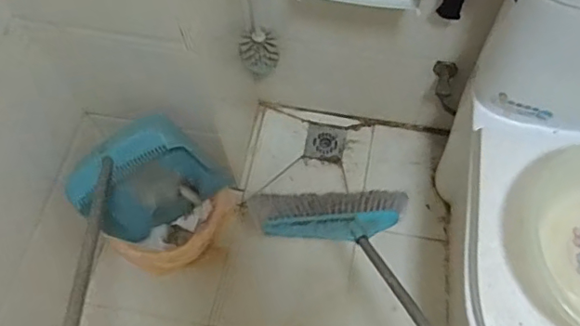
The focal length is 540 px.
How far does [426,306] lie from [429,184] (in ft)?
1.027

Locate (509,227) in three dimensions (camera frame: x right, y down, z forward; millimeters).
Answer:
(351, 102, 835)

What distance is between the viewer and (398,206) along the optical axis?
3.444ft

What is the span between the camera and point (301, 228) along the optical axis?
3.284 ft

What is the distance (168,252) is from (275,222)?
0.254 metres

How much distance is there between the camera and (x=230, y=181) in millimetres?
1269

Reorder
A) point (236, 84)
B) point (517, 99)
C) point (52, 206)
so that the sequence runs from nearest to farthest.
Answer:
point (517, 99), point (52, 206), point (236, 84)

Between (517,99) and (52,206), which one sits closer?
(517,99)

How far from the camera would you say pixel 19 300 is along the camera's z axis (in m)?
1.015

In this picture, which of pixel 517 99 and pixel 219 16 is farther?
pixel 219 16

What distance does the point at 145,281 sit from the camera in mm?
1234

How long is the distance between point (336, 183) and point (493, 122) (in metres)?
0.528

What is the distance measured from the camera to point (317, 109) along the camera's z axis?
1480 millimetres

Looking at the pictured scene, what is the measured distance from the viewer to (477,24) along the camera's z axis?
1.053 m

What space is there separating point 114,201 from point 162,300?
256 mm

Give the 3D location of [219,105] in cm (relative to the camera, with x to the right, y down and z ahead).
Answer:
(-15.7, -13.1, 123.7)

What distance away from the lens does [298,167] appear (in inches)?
57.31

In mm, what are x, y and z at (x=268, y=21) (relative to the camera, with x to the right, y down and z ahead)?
(-45, -310, 1184)

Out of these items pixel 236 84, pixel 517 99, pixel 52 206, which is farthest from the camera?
pixel 236 84

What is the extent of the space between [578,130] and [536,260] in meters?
0.329

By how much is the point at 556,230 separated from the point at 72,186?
0.846 meters

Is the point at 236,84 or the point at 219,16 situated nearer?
the point at 219,16

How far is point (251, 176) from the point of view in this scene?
1.444 m
